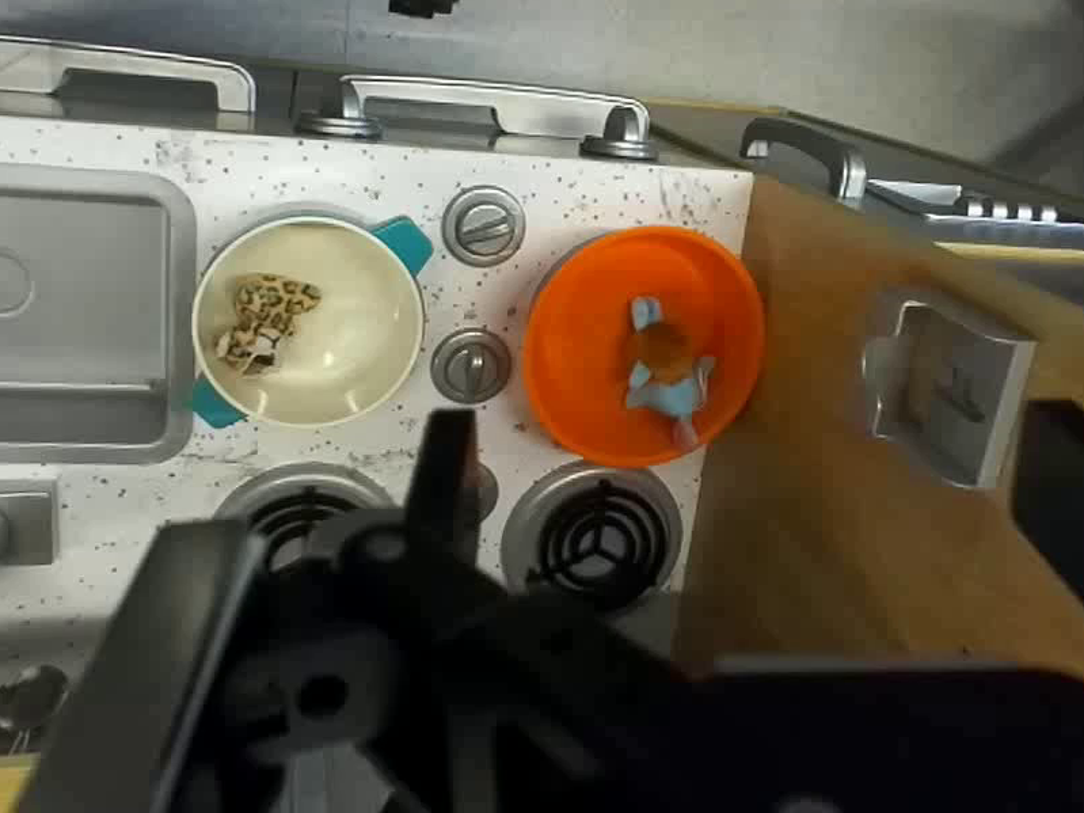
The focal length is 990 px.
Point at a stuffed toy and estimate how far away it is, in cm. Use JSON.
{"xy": [668, 365], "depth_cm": 65.1}
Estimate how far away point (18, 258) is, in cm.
62.7
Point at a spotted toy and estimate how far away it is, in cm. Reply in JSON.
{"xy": [267, 308], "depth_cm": 56.4}
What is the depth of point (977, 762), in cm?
8.4
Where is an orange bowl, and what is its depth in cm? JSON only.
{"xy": [581, 331], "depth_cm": 64.4}
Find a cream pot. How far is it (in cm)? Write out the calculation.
Location: (369, 320)
Opposite edges: (194, 312), (424, 331)
Apparent size = √((424 − 194)² + (331 − 312)²) = 231 px
Actual size ≈ 12.7 cm
Distance from the camera = focal length × actual size / apparent size = 990 × 12.7 / 231 = 54.4 cm
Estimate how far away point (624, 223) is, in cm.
65.2
